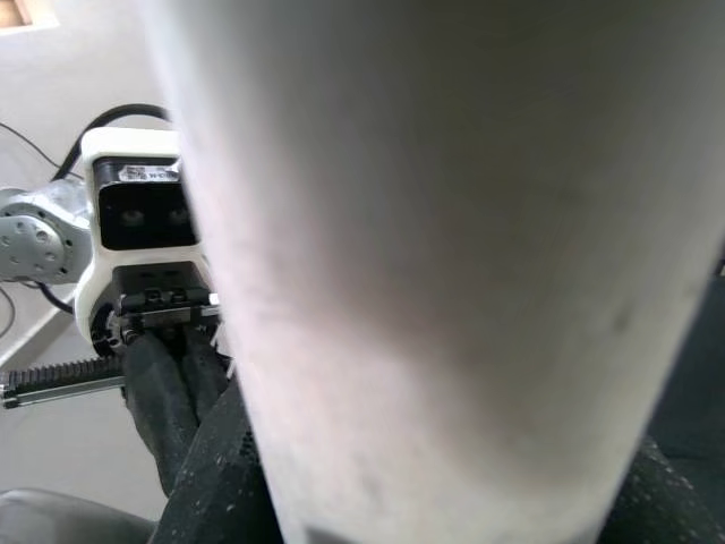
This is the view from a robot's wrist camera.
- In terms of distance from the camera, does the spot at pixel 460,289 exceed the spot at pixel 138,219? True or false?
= False
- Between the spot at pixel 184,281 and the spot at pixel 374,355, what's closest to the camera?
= spot at pixel 374,355
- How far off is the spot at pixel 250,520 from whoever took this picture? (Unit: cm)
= 6.1
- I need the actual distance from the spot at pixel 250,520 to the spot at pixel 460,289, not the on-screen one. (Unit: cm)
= 4.2
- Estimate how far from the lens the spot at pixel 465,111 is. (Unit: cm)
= 4.1
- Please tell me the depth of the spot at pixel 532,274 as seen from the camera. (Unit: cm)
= 4.7
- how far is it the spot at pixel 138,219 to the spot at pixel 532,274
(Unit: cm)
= 16.2
